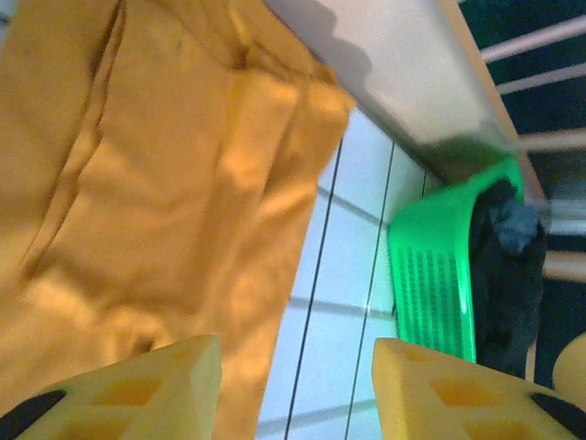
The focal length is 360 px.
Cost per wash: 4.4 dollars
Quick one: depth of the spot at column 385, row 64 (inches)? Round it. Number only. 13
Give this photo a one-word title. Laundry
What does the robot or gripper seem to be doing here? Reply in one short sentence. It seems to be handling laundry.
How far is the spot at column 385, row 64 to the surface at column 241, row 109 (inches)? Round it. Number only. 6
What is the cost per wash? 4.4 dollars
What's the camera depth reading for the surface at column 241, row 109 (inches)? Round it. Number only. 9
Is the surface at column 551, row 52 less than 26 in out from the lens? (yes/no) Yes.
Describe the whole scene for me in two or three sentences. A large piece of orange-yellow cloth is spread out on the left, over a floor of pale tiles. On the right is a bright green basket with dark fabric in it, next to a pale panel and some rails. Two yellowish gripper fingers reach in from the bottom edge.
